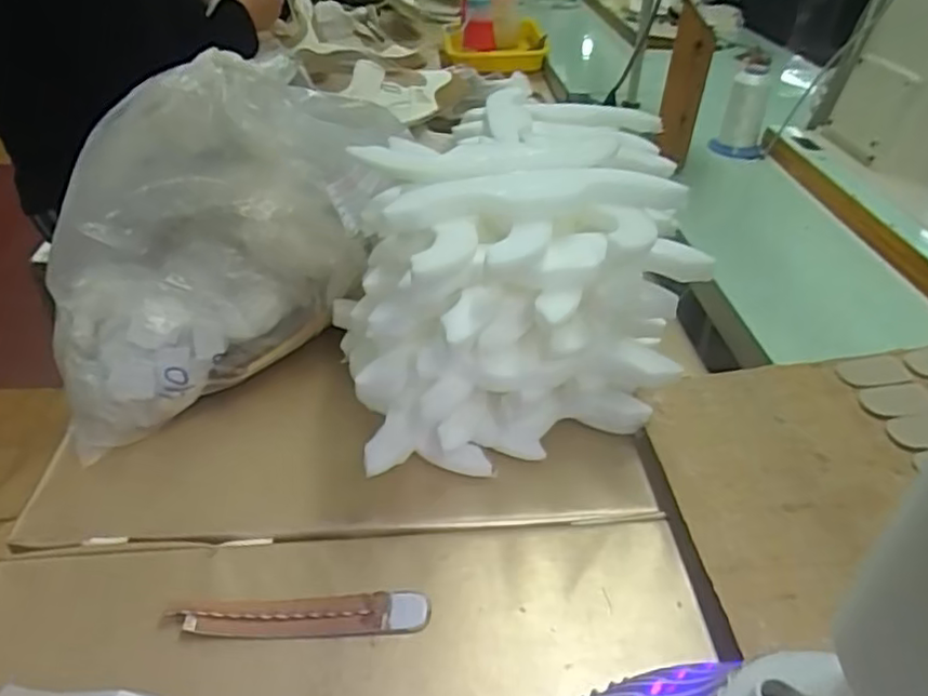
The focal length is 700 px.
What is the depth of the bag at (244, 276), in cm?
56.2
